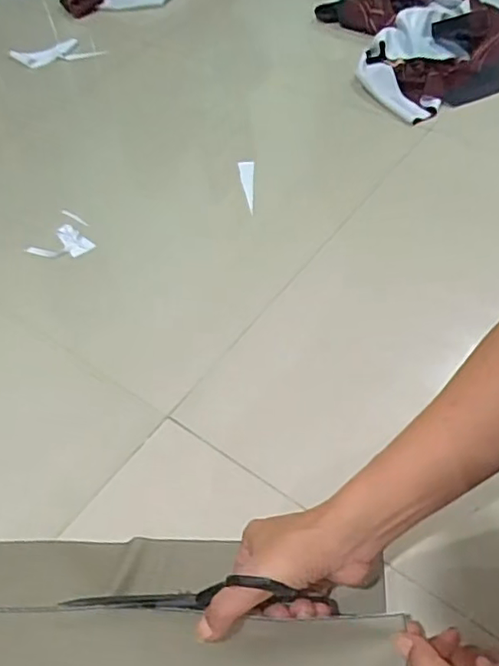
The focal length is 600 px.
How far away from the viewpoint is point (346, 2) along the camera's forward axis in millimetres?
1088

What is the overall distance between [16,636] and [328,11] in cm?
108.6

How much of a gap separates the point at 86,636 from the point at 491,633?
337 mm

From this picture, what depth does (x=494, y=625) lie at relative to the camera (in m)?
0.488

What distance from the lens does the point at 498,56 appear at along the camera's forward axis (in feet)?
3.265

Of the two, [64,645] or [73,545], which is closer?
[64,645]

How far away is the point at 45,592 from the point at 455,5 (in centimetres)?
113.0

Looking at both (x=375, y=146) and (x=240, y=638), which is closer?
(x=240, y=638)

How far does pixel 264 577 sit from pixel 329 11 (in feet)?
3.343

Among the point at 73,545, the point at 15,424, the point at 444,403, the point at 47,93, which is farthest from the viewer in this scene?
the point at 47,93

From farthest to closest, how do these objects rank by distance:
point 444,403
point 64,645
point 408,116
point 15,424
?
point 408,116
point 15,424
point 64,645
point 444,403

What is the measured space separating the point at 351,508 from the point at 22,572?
0.322 m

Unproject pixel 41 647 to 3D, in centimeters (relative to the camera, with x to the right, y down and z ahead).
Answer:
(-17.7, 26.8, 52.1)

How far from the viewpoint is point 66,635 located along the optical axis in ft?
1.705

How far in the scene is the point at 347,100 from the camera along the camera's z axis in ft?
3.080

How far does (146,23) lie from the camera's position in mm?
1238

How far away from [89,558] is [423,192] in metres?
0.595

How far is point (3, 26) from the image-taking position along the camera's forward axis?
1234 millimetres

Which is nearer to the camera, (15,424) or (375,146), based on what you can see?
(15,424)

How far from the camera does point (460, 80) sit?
3.143ft

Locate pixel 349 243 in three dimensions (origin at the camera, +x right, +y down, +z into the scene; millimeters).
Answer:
(130, -116, 766)

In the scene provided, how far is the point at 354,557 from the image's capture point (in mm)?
447

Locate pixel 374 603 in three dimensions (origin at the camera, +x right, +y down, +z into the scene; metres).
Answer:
(0.107, 0.230, 0.510)
